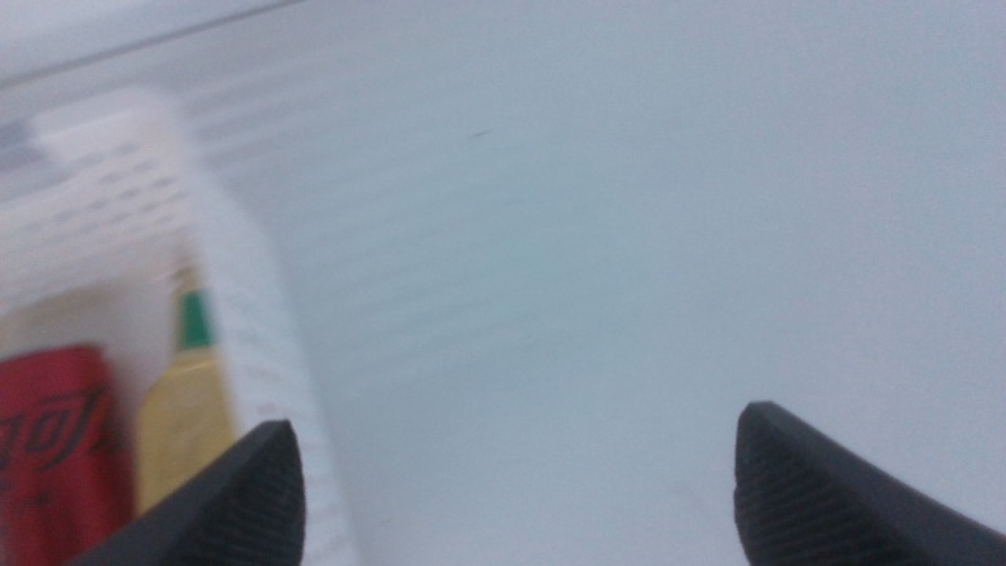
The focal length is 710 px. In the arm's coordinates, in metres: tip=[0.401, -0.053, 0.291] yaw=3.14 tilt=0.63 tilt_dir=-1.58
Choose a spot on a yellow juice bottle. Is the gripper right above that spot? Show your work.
Yellow juice bottle: at (179, 433)
Where the gripper would land: (518, 472)
Gap right in the image ≈ -0.154 m
Gap up in the image ≈ 0.023 m
Image right, in the arm's axes = (cos(yaw), sin(yaw)) = (cos(3.14), sin(3.14)) = (-1.000, 0.002)
Image up, in the arm's axes = (-sin(yaw), cos(yaw)) = (-0.002, -1.000)
Move = gap right · image right + gap up · image up = -0.154 · (-1.000, 0.002) + 0.023 · (-0.002, -1.000) = (0.154, -0.023) m
Target = tip + move = (0.401, -0.053) + (0.154, -0.023) = (0.555, -0.076) m
Distance to move = √(0.154² + (-0.023)²) = 0.156 m
Lined up (within 0.02 m)? 0.156 ≥ 0.02, so no
